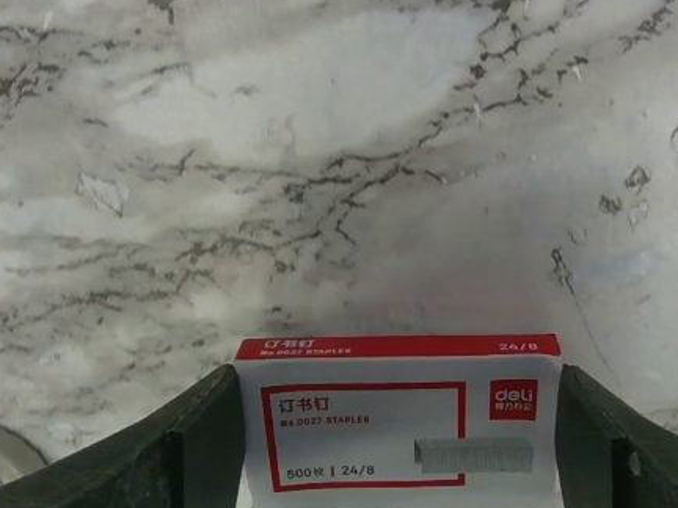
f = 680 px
How far apart, point to point, are the point at (487,395) and the point at (611,38)? I need it in millimetres. 73 mm
Under 240 mm from the camera, the point at (430,289)? Write 1 for yes and 0 for no. 1
how far away is the point at (375,210) from the point at (267,46)
I need it in millimetres. 38 mm
Guess how far the point at (267,46) is from the lens. I need it in millimetres. 136 mm
What's the depth of the point at (375,210) in this frame? I need it in millimetres. 144 mm
